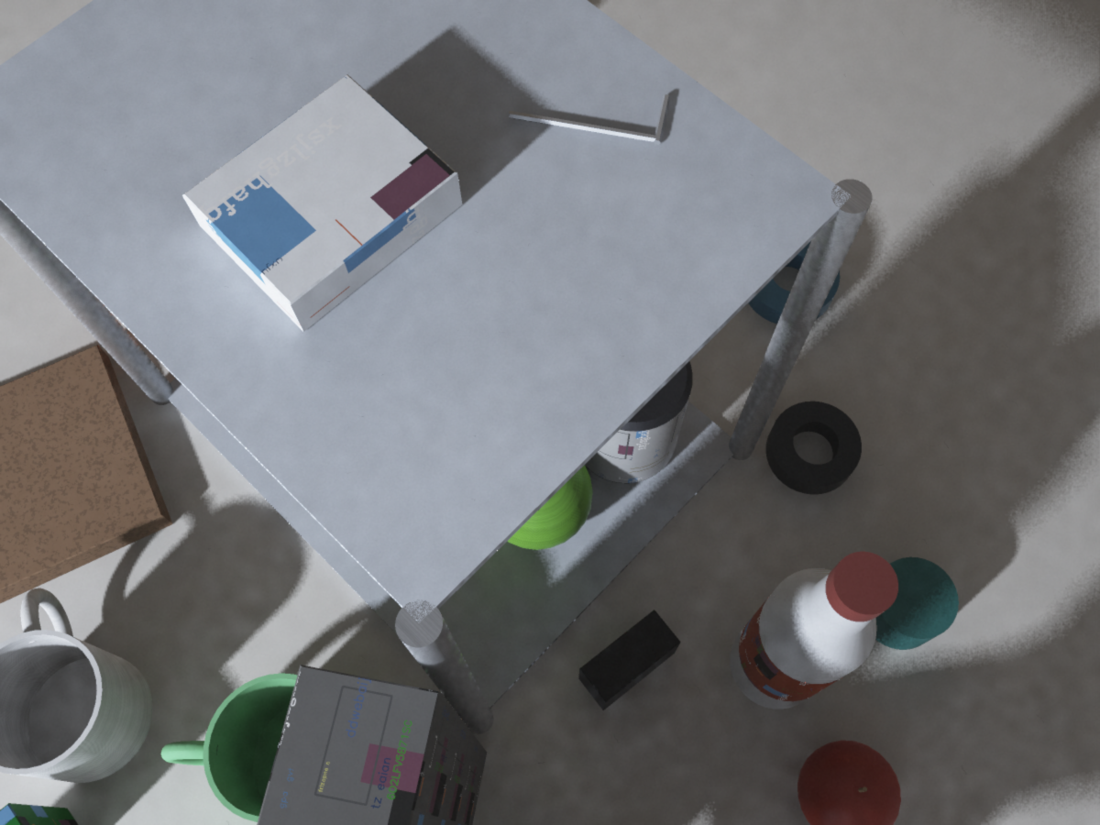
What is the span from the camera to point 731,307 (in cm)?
45.3

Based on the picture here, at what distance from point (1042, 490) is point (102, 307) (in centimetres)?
64.4

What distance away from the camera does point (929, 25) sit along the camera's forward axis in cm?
91.4

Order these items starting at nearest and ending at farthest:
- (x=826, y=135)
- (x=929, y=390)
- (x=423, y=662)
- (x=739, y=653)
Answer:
(x=423, y=662)
(x=739, y=653)
(x=929, y=390)
(x=826, y=135)

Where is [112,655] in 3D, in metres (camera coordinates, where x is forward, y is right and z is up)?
(0.685, -0.280, -0.156)

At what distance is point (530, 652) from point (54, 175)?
1.343 feet

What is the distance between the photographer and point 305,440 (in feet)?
1.420

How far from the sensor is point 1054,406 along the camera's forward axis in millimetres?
781

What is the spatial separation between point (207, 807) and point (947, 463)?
0.552m

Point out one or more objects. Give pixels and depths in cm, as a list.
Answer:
- mug [65,701]: 70.5 cm

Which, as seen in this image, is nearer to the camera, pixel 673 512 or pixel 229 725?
pixel 229 725

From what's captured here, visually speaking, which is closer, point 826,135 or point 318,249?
point 318,249

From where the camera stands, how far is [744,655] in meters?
0.658

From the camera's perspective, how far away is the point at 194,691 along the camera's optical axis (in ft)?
2.332

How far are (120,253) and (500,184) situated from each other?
6.62 inches

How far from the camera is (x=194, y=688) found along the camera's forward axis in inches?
28.01

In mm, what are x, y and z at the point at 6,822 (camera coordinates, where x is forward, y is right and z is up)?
(606, -307, -232)

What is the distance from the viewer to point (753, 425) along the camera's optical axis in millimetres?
706
